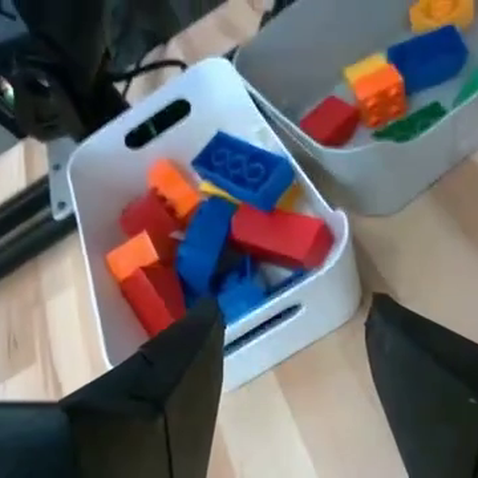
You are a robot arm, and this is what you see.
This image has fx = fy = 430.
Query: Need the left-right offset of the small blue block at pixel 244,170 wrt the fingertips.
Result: left: 16mm
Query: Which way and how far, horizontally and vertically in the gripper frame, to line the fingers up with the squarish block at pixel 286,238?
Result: right: 9mm / down: 32mm
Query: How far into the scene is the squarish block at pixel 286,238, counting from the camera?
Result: 263mm
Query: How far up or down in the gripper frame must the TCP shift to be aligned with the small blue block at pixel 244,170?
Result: up: 6mm
